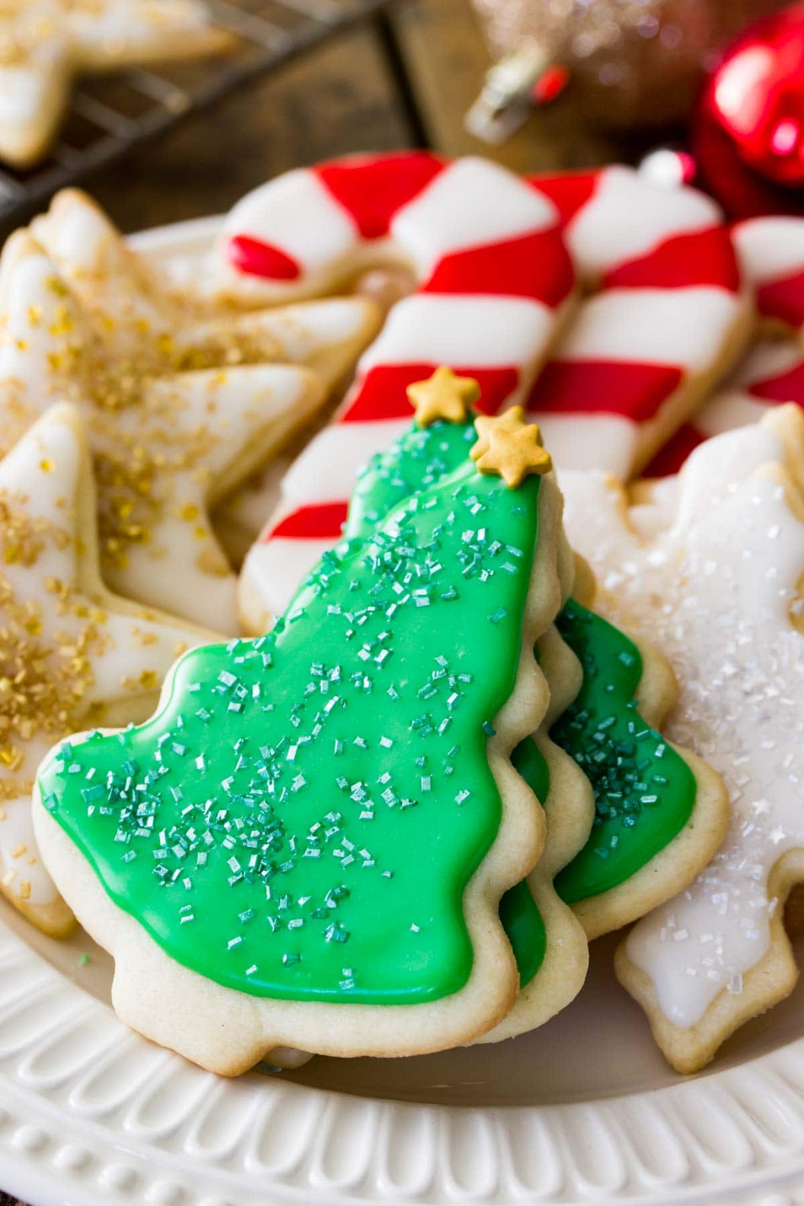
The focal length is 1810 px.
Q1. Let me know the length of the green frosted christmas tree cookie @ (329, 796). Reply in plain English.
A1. 8.7 cm, roughly.

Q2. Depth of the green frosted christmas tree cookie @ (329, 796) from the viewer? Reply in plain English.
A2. Depth: 22.9 cm.

